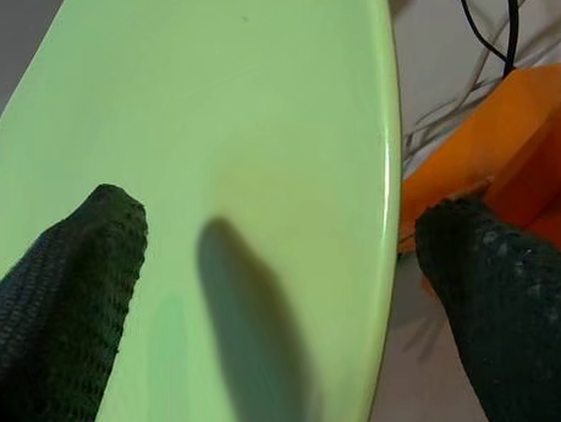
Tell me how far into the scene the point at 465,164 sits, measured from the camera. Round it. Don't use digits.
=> Forty-five centimetres
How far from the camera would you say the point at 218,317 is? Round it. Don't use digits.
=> Eleven centimetres
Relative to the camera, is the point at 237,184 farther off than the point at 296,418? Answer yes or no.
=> Yes
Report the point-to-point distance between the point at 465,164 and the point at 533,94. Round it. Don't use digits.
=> Eight centimetres
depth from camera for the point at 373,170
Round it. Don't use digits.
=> Eight centimetres
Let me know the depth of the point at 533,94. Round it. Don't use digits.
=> Thirty-nine centimetres
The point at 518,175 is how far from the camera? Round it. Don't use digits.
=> Thirty-three centimetres
